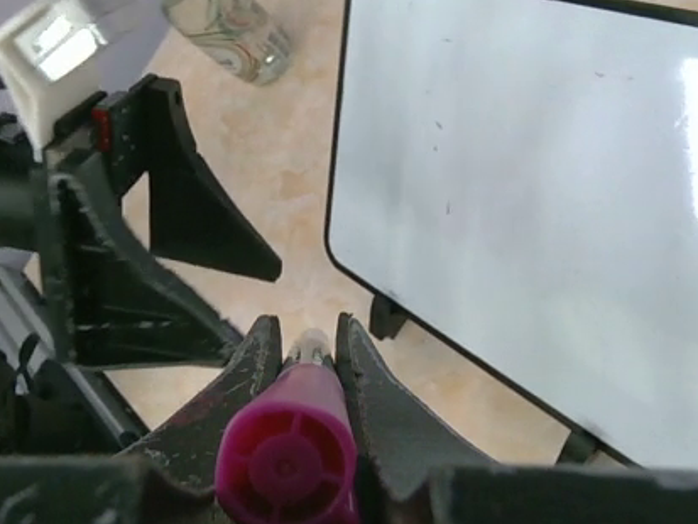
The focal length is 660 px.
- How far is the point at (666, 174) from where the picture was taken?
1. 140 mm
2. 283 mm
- 2
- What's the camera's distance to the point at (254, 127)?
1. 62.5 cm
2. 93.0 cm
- 1
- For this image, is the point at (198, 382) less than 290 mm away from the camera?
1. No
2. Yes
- 1
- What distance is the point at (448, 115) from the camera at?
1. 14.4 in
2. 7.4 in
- 1
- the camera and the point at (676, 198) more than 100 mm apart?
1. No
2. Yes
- 2
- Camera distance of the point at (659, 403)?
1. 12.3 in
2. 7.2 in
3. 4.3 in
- 1
